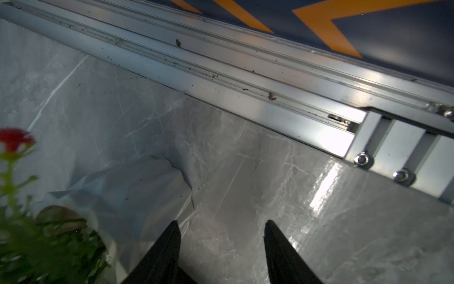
Question: How far does the hand have to reach forward to get level with the white faceted pot near (x=128, y=199)?
Answer: 1.5 cm

Question: Lateral offset direction of the white faceted pot near (x=128, y=199) relative to the TCP: left or right?
Answer: left

Question: In the wrist cam, what up/down offset separates the end effector's pointing axis from the white faceted pot near (x=128, y=199)?
Answer: up 0.7 cm

